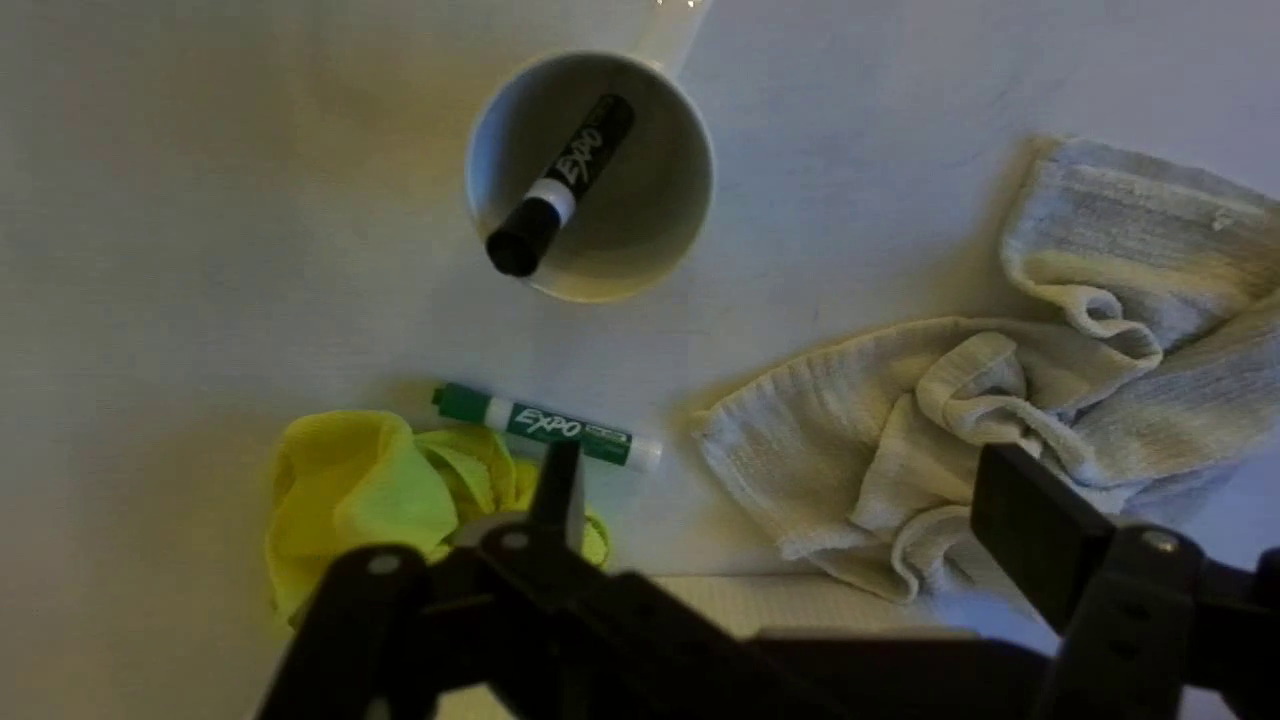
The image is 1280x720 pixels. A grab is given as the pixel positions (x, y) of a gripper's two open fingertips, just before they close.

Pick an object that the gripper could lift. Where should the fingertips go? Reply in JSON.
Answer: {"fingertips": [[614, 470], [638, 415]]}

